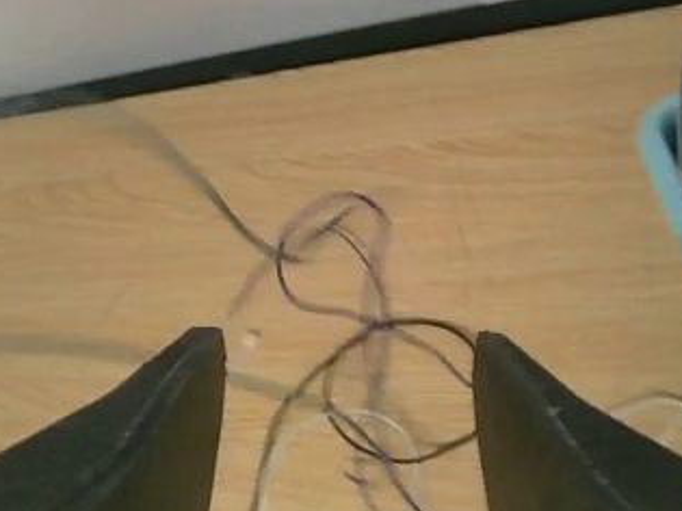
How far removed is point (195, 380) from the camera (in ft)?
0.393

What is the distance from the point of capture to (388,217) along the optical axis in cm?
51.8

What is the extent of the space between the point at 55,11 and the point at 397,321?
357 millimetres

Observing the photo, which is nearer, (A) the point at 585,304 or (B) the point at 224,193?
(A) the point at 585,304

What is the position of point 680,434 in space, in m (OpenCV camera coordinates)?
(0.161, 0.085, 0.401)

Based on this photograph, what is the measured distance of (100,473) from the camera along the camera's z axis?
0.083 m

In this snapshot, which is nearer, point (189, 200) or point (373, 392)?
point (373, 392)

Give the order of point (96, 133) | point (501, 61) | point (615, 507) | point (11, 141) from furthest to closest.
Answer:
point (11, 141), point (96, 133), point (501, 61), point (615, 507)

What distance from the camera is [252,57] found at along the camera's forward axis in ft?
2.094

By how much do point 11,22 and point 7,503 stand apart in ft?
2.149

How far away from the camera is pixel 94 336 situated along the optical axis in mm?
600

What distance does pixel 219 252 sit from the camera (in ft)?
1.876

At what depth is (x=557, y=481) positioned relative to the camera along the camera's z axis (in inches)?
3.52

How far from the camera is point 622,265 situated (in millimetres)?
441

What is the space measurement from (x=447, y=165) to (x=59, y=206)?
321mm

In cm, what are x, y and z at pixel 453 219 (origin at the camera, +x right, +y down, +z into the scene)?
(6.3, -2.2, 49.6)

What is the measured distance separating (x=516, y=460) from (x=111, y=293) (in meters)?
0.530

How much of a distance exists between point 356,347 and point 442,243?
0.261 ft

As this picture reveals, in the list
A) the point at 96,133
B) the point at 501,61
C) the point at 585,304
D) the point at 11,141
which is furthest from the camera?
the point at 11,141

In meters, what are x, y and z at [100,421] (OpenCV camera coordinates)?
(-0.028, 0.019, 0.099)

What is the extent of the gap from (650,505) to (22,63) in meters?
0.728

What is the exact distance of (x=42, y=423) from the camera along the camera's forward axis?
596mm

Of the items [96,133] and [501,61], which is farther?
[96,133]
